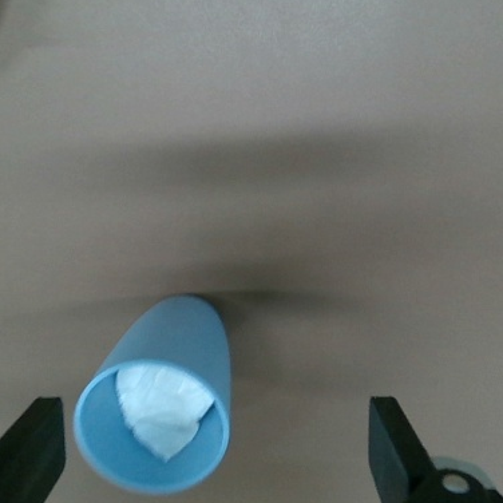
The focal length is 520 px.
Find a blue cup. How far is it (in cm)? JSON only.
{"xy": [179, 333], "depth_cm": 29.2}
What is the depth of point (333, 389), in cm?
37.0
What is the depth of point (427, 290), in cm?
34.6
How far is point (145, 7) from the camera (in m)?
0.303
